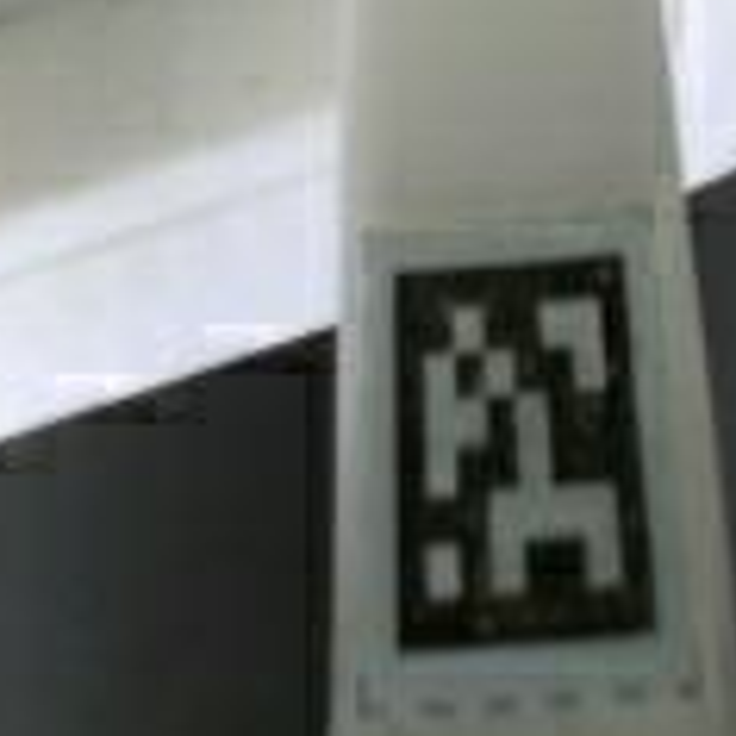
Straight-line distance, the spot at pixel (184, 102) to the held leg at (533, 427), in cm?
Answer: 9 centimeters
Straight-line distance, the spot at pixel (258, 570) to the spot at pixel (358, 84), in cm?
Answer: 18 centimeters
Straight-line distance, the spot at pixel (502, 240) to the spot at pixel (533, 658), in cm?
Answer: 2 centimeters
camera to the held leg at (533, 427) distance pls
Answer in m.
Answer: 0.07 meters
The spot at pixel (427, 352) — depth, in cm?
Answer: 8 centimeters
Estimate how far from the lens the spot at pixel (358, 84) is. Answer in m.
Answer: 0.08 meters
